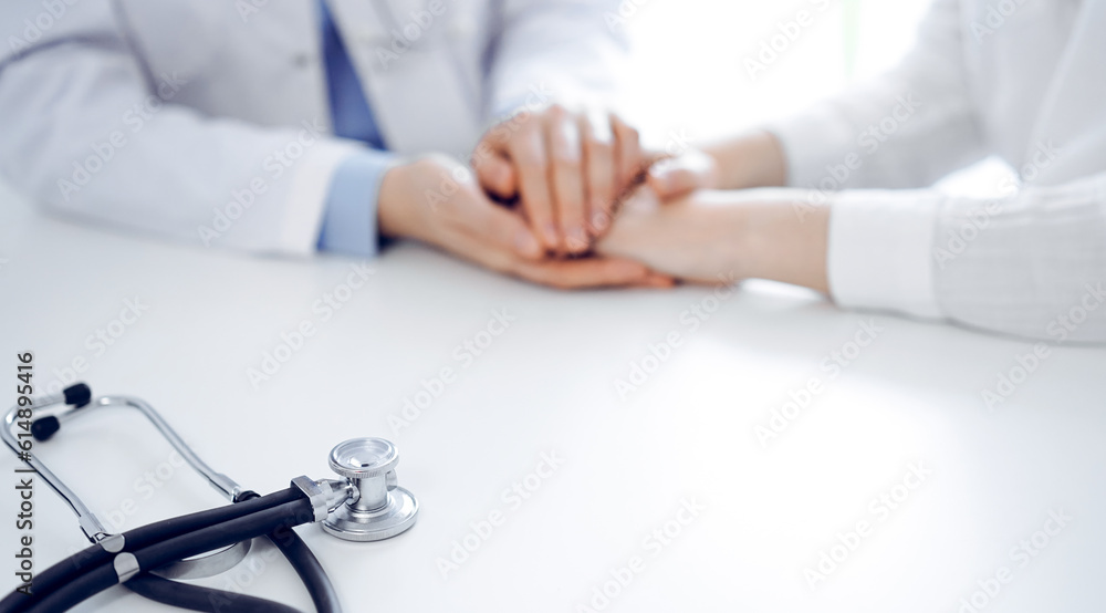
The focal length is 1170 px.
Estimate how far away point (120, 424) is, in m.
0.52
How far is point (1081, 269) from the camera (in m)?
0.56
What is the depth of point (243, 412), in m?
0.53
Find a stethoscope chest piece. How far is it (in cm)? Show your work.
Pixel: (373, 490)
Opposite edges: (364, 438), (376, 540)
Size in the image = √((376 - 364)² + (540 - 438)²) = 103 px
Real size ≈ 4.0 cm
Distance = focal length × real size / size in the image = 1170 × 4.0 / 103 = 45.4 cm
